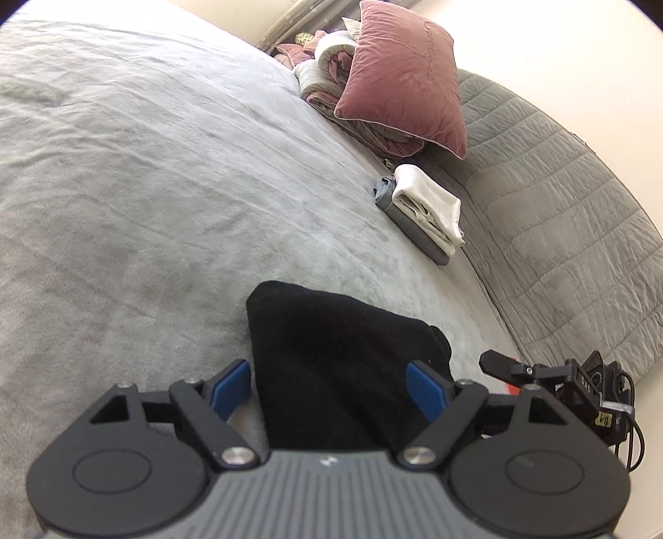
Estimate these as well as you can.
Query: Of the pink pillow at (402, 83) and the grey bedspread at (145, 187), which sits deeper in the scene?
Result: pink pillow
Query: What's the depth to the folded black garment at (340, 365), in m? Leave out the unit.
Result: 0.162
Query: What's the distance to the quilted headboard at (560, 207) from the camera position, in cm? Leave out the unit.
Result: 72.6
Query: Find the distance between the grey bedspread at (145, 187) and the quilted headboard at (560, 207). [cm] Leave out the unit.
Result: 101.4
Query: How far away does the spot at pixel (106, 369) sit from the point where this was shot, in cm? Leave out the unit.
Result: 9.6
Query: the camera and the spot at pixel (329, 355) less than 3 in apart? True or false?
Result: false
